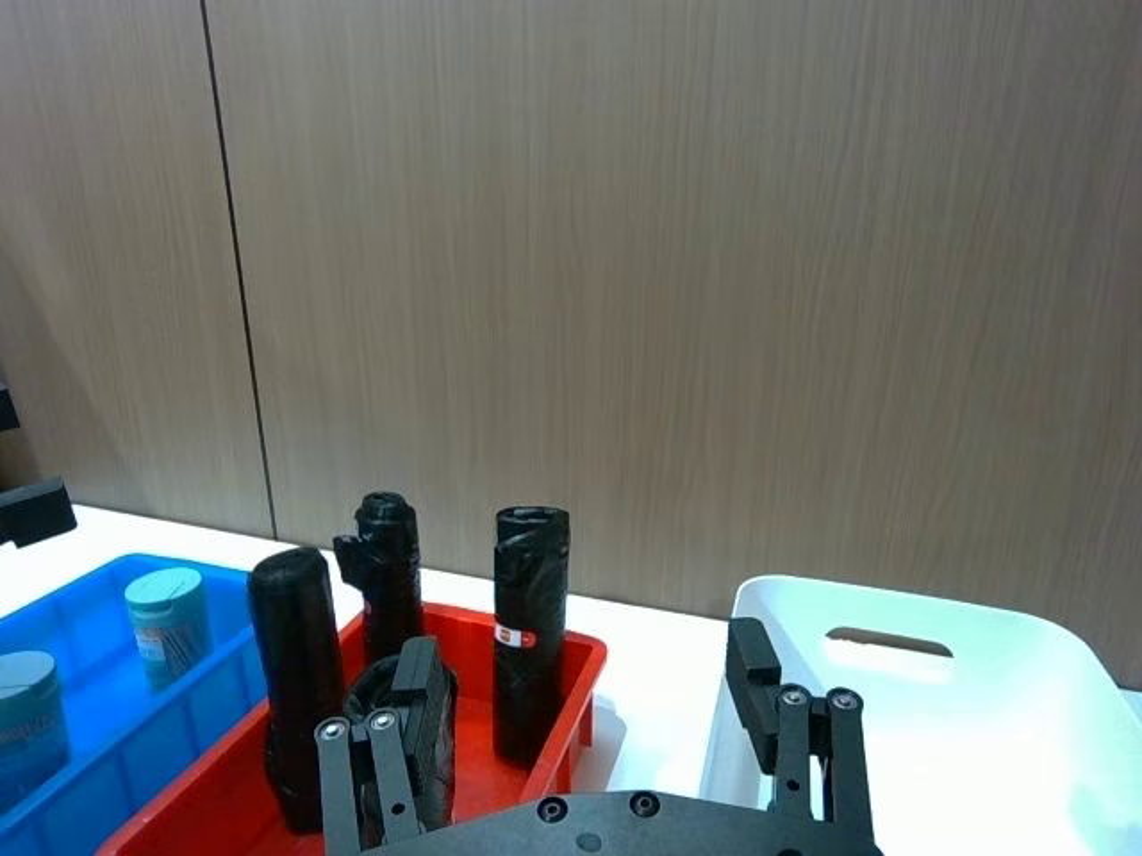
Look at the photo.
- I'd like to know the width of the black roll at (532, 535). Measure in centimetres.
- Roughly 4.1 centimetres.
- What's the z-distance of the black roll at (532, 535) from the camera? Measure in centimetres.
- Roughly 41.8 centimetres.
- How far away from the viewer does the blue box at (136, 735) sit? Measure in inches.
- Roughly 15.2 inches.
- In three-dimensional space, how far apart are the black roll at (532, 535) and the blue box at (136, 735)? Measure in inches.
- Roughly 9.7 inches.
